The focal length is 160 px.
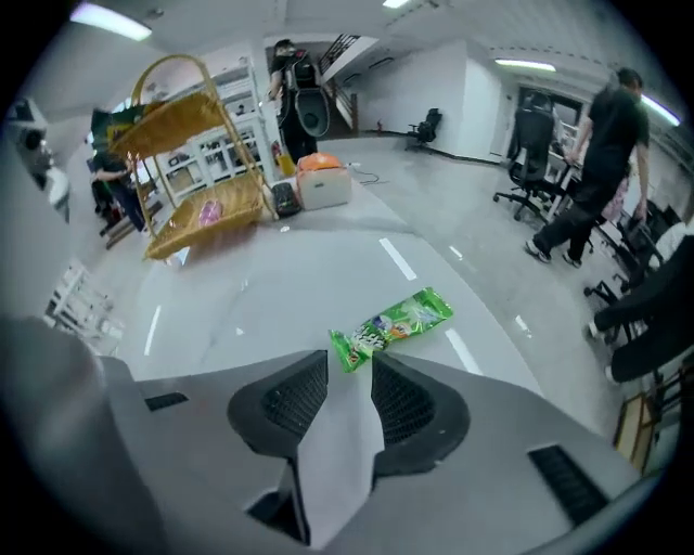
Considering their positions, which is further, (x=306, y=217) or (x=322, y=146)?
(x=322, y=146)

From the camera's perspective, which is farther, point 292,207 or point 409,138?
point 409,138

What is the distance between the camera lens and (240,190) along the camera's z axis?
1.080ft

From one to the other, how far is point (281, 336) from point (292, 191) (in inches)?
11.91

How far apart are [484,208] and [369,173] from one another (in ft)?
4.40

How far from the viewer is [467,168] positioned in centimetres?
231.5

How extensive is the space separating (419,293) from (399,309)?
0.086ft

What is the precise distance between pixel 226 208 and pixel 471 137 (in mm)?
4754

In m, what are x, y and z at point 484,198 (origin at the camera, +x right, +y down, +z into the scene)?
(1.443, -0.784, 1.390)

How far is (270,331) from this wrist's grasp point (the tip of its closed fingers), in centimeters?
7.8

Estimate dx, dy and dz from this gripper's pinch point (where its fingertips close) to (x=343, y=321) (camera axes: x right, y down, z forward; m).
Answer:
(0.000, -0.007, 0.041)

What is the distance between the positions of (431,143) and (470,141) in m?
0.94

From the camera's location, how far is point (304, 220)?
269 millimetres

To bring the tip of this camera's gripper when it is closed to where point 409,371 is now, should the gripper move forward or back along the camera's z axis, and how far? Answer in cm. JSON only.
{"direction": "back", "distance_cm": 3.2}

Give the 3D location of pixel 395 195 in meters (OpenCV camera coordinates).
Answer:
(0.407, -0.688, 1.378)

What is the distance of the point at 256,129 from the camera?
2.901 feet

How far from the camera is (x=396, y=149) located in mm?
3345

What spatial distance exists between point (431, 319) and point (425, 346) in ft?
0.08

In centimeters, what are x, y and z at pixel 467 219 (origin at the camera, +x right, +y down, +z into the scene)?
(92.6, -41.0, 109.7)

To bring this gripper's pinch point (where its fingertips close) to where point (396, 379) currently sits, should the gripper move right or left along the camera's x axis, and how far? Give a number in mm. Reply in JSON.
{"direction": "right", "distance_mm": 31}

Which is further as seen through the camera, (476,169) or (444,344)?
(476,169)

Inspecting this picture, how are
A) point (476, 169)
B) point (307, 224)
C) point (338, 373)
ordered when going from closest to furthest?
point (338, 373) < point (307, 224) < point (476, 169)

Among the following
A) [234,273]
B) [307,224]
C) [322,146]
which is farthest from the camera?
[322,146]

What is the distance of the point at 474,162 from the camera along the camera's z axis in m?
2.92

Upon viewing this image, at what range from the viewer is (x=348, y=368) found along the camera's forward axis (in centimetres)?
10.8

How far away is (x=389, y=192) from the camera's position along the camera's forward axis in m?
1.43

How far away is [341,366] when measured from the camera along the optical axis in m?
0.12
